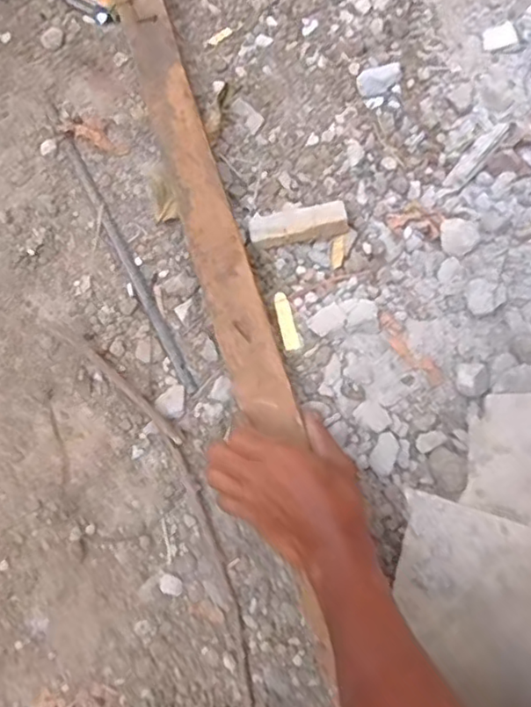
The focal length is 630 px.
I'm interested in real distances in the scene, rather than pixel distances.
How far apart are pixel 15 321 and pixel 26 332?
1.8 centimetres

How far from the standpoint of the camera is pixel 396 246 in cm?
65.4

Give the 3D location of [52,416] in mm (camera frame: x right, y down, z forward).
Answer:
(-208, 62, 614)

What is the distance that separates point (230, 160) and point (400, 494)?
1.319 feet

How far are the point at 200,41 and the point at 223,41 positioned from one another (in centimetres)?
2.7

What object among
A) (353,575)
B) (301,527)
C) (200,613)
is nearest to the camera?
(353,575)

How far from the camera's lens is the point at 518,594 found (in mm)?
551

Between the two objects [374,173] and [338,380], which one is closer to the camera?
[338,380]

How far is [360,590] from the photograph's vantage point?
17.61 inches

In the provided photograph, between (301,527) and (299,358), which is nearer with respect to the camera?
(301,527)

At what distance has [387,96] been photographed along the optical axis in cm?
71.5

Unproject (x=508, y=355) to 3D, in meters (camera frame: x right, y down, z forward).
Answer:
(0.233, 0.002, 0.605)

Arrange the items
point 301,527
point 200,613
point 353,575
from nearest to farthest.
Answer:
point 353,575, point 301,527, point 200,613

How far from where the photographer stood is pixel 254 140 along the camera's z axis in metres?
0.714

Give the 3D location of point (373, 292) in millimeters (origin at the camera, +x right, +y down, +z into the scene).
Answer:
(110, -62, 642)

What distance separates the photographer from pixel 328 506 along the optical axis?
503 mm

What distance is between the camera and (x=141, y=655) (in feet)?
1.868

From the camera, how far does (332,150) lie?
70.8 centimetres

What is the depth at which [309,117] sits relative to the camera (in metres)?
0.725

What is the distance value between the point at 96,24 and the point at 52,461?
0.522 meters

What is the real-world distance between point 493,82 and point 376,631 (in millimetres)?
585

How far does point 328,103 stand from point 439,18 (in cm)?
16.6

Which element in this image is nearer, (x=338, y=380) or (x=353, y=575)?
(x=353, y=575)
